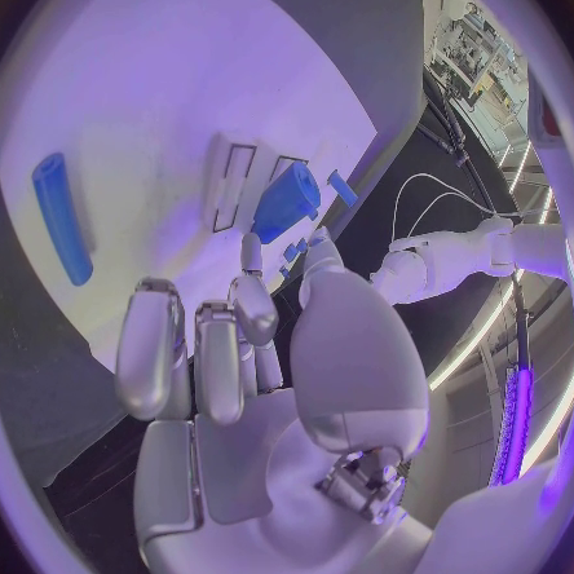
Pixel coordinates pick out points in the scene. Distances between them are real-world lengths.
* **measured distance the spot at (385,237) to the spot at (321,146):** 0.630 m.
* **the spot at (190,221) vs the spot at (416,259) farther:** The spot at (416,259).
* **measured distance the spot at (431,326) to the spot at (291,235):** 0.956 m.
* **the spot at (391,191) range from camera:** 0.590 m.
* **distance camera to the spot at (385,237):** 0.659 m.
